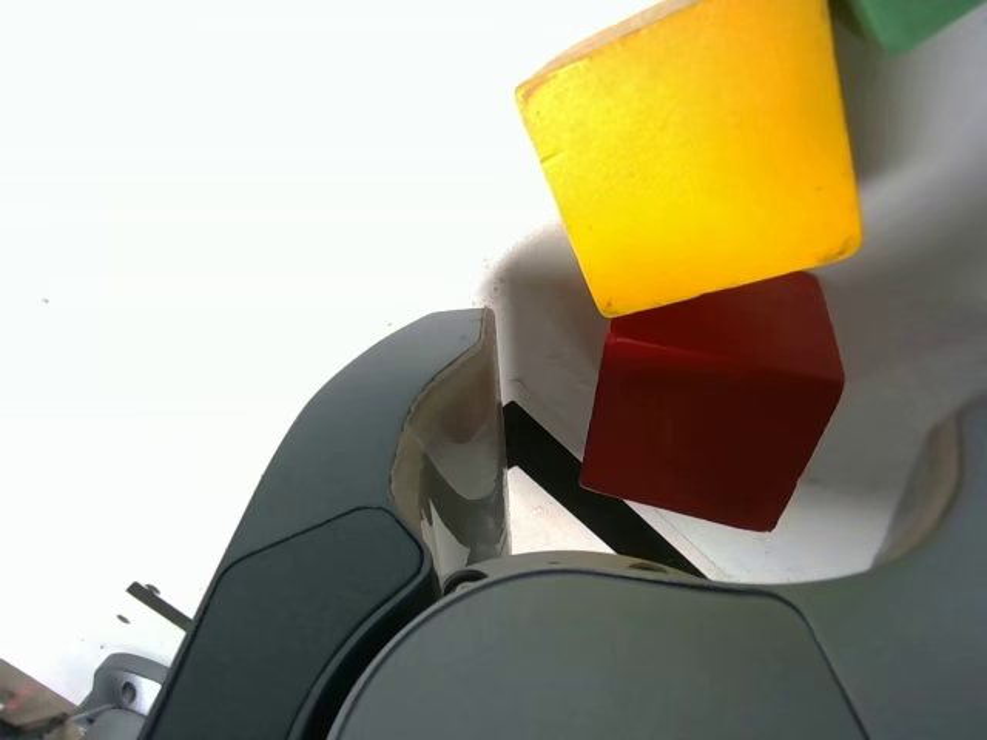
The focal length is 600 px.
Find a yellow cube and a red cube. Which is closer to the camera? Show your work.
Yellow cube: at (694, 147), depth ≈ 8.3 cm
Red cube: at (713, 401), depth ≈ 10.6 cm
Depths: 8.3 < 10.6
Closer: yellow cube
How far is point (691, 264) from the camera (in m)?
0.092
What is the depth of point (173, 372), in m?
0.210
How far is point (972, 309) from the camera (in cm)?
12.2
